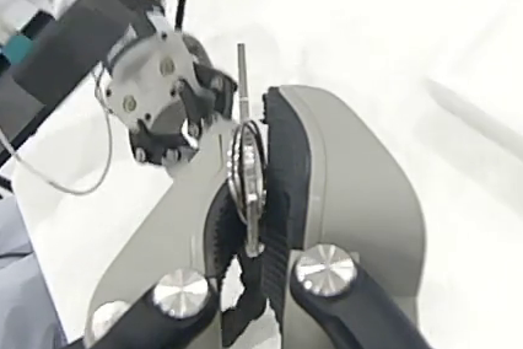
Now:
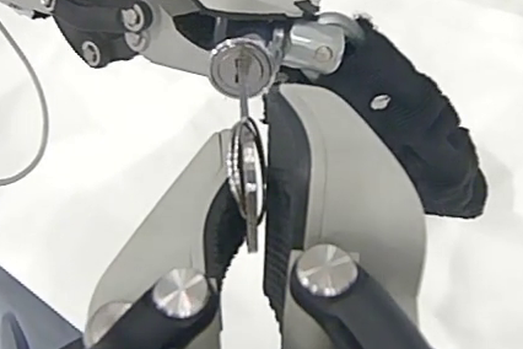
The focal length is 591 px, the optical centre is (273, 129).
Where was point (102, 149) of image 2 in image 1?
hidden
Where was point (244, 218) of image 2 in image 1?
on the gripper
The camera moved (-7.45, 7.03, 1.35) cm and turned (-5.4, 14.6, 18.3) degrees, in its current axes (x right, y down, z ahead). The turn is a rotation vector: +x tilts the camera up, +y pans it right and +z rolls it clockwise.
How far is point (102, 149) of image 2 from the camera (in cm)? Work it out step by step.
Match in image 1: hidden, so can't triangulate
Estimated depth: about 53.4 cm
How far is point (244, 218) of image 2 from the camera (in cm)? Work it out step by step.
Match in image 1: it moves with the camera, so can't triangulate
Estimated depth: about 11.2 cm
